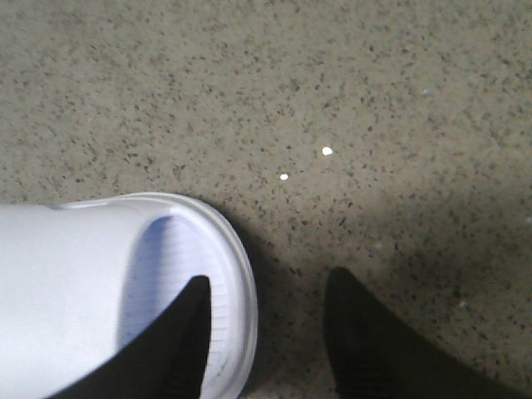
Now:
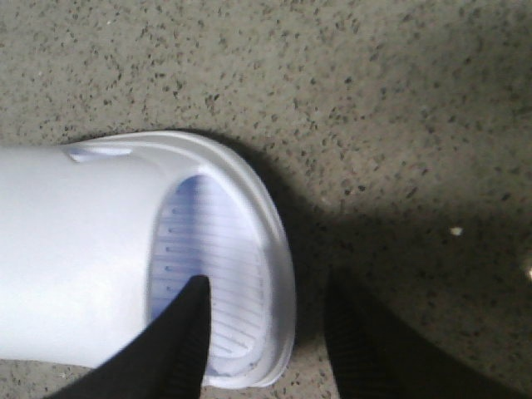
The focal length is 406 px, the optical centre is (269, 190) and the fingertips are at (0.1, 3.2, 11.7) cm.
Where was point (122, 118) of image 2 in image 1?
[93, 191]
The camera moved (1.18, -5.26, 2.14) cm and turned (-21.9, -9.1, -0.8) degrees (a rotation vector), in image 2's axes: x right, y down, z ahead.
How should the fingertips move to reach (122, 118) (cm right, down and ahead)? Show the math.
In image 1: (93, 191)
Lens distortion: small
Corrected for the turn = (93, 191) rotated by (21.9, 9.1, 0.8) degrees = (157, 30)
Shift in y = 30 - 118 = -88 px
Pixels from centre = 30 - 190 = -160 px
Depth = (focal length × move down - pixels from centre × move ahead) / shift = (406 × (-5.26) - (-160) × 2.14) / (-88) = (-2135.56 - (-342.4)) / (-88) = -1793.16 / (-88) = 20.4 cm
Right of the camera = (x - centre x) × depth / focal length = (122 - 269) × 20.4 / 406 = -7.4 cm
Down from the camera = (y - centre y) × depth / focal length = (118 - 190) × 20.4 / 406 = -3.6 cm
From the fingertips = (right, down, depth) - fingertips = (-7.4, -3.6, 20.4) - (0.1, 3.2, 11.7) = (-7.5, -6.8, 8.7) cm
Is that point where the fingertips would close? no
